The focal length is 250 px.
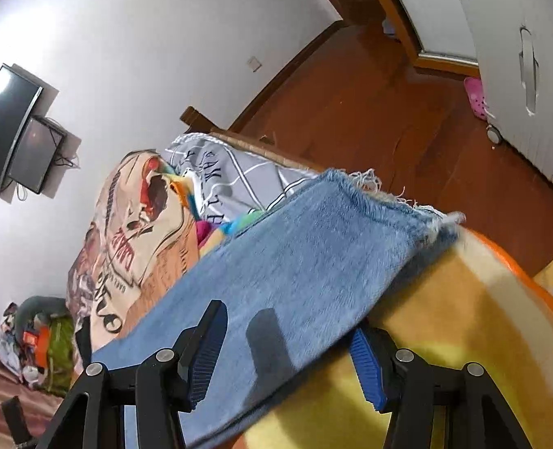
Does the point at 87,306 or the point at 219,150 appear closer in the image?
the point at 219,150

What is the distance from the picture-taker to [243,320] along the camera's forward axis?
0.457 feet

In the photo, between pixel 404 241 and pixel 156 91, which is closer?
pixel 404 241

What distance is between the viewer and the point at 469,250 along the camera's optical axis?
10.4cm

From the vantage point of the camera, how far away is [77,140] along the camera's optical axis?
3.567ft

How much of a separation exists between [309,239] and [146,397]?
0.113 meters

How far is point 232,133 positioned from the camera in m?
0.735

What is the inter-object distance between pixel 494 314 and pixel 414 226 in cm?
6.2

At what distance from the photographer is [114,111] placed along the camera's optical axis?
45.54 inches

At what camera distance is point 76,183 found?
3.894 feet

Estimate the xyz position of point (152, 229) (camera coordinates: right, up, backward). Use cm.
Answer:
(-22.3, -0.6, -41.6)

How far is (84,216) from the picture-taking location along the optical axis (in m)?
1.293

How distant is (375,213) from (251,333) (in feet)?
0.310

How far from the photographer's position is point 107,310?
38.2cm

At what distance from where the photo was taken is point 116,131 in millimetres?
1218

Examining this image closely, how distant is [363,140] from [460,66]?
0.564 m

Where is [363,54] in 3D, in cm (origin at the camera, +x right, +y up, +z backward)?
(50.2, 103.4, -119.6)

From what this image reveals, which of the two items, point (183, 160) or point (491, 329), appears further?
point (183, 160)

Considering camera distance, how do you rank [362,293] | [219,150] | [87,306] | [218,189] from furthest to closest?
1. [87,306]
2. [219,150]
3. [218,189]
4. [362,293]

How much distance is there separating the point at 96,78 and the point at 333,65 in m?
1.414

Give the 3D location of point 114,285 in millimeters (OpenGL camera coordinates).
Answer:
(-301, -105, -386)

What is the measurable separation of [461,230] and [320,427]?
130 millimetres

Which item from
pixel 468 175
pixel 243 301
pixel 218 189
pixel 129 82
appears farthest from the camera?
pixel 129 82
